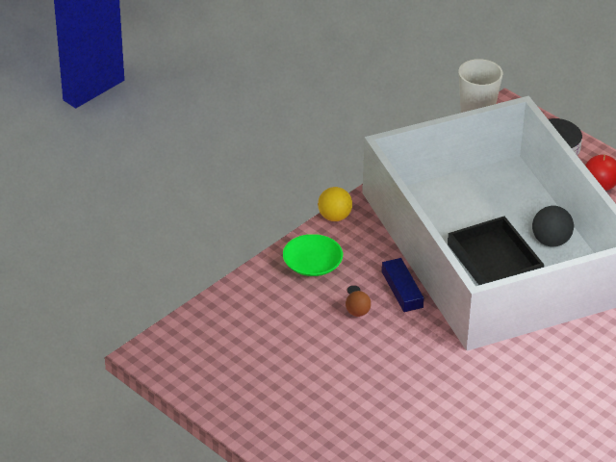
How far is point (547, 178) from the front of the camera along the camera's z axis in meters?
3.253

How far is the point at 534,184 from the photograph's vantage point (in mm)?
3280

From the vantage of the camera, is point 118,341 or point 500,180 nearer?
point 500,180

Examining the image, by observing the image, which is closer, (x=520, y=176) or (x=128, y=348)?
(x=128, y=348)

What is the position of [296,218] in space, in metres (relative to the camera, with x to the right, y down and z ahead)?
(-0.025, -0.029, 4.431)

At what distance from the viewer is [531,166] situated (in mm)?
3300

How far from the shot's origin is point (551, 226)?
10.228ft

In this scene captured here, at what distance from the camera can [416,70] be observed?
15.917 feet

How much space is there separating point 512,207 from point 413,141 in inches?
7.83

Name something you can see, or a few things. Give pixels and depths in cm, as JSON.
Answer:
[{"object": "cup", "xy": [478, 84], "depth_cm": 338.8}, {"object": "ball", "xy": [335, 204], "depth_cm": 316.8}]

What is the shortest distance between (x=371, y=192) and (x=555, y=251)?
318mm

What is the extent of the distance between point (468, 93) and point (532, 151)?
15.3cm

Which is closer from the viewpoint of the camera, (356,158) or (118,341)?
(118,341)

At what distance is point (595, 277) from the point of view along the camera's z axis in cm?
299.5

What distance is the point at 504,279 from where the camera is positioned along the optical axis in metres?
2.931

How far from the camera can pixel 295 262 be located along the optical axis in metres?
3.126

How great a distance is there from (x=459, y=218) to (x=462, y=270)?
279 millimetres

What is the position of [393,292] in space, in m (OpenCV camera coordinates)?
(0.134, 0.096, 3.079)
